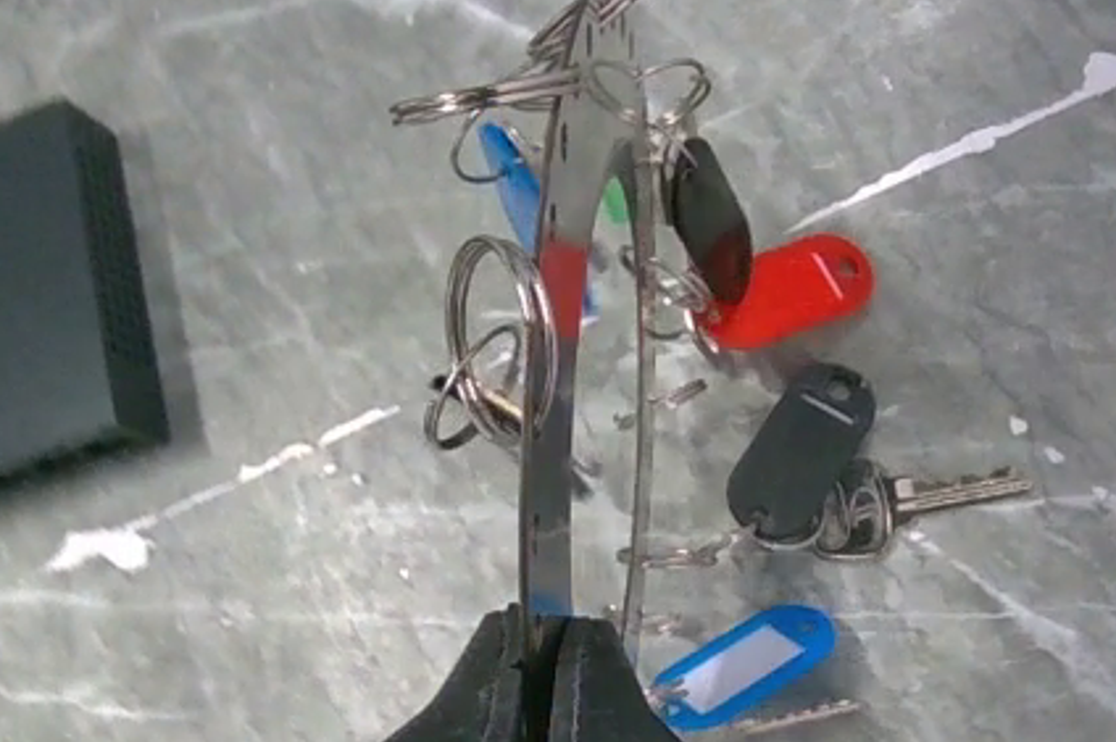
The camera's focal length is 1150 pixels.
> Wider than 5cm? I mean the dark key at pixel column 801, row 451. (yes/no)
No.
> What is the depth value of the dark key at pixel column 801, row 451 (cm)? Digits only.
27.3
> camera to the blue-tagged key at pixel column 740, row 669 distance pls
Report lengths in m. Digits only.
0.264
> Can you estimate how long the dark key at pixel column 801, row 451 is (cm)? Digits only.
4.5
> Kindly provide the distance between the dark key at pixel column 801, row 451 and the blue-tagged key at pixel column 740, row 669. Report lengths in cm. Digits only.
5.4
